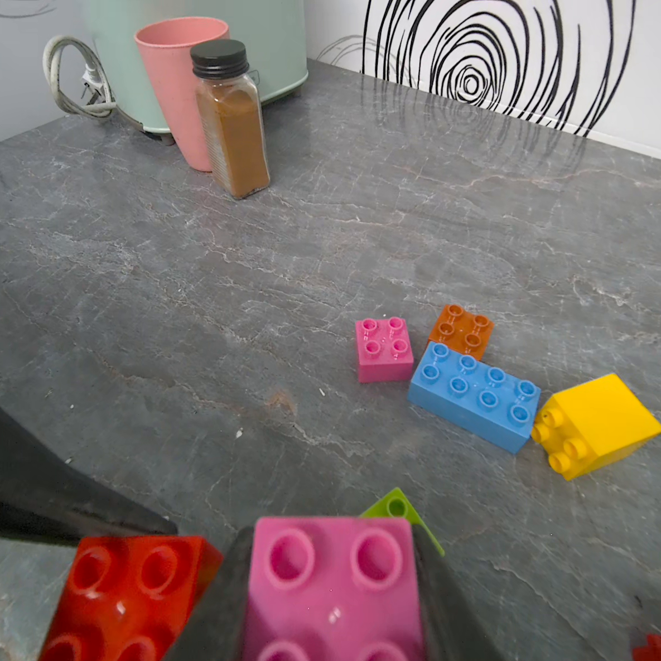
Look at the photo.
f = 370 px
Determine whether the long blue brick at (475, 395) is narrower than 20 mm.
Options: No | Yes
No
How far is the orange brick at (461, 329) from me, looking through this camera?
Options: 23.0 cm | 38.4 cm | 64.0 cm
23.0 cm
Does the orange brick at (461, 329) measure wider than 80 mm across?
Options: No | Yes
No
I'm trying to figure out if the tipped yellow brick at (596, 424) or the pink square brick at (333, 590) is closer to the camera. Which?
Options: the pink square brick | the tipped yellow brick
the pink square brick
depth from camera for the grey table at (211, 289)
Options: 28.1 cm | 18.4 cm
28.1 cm
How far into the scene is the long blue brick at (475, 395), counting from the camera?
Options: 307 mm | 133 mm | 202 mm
202 mm
